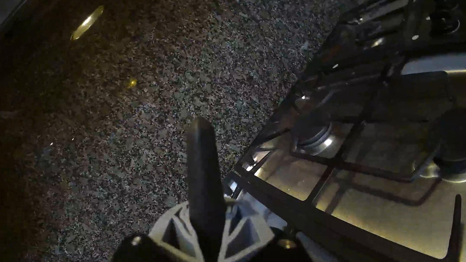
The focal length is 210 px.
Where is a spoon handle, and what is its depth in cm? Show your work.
Location: (204, 183)
Edges: (188, 203), (224, 200)
Span in pixels = √((224 - 188)² + (203 - 200)²) = 36 px
Actual span ≈ 1.8 cm
Distance = focal length · actual span / span in pixels = 210 · 1.8 / 36 = 10.5 cm
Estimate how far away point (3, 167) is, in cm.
39.3
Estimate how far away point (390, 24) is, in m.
0.342
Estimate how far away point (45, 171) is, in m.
0.423
